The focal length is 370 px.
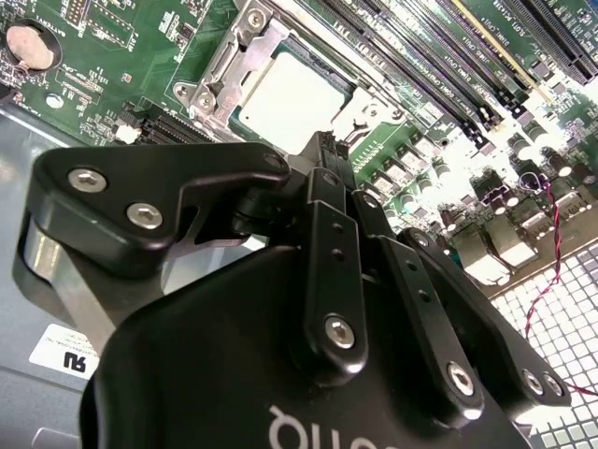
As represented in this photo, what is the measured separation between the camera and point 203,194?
9.6 cm

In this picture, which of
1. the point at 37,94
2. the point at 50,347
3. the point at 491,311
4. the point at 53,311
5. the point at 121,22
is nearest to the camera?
the point at 53,311

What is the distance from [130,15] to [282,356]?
6.72 inches

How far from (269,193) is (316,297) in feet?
0.16

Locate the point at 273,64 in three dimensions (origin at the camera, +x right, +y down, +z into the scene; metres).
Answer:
(-0.011, -0.073, 0.170)

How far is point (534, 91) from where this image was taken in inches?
6.73

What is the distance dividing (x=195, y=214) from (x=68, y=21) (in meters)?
0.14

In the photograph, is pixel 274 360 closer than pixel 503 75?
Yes

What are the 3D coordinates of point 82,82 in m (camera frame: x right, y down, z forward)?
(-0.110, -0.072, 0.188)

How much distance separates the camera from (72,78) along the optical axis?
18.7 centimetres

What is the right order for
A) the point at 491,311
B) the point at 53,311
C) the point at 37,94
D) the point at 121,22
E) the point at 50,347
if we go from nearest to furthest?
1. the point at 53,311
2. the point at 491,311
3. the point at 50,347
4. the point at 121,22
5. the point at 37,94

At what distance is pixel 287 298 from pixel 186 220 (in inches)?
1.48

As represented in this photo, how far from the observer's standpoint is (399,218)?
0.24 metres

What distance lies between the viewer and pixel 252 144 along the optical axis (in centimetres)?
11.9

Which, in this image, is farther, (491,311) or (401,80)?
(401,80)

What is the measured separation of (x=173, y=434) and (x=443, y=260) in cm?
10.0

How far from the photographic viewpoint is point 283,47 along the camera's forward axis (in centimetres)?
16.7

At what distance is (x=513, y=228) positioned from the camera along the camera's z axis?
217 mm

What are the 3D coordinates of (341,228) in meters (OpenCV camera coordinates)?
(0.012, 0.001, 0.100)

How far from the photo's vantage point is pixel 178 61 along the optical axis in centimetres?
17.9

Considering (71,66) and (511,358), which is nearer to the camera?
(511,358)

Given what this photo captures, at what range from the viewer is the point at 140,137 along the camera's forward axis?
19.7 cm

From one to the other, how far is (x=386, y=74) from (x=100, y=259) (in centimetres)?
15.5
